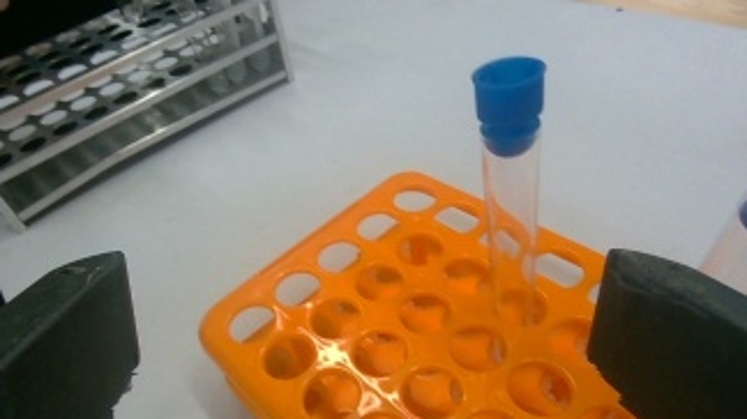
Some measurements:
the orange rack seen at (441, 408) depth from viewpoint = 6.0 inches
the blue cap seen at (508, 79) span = 0.9 inches
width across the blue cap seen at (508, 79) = 0.6 inches
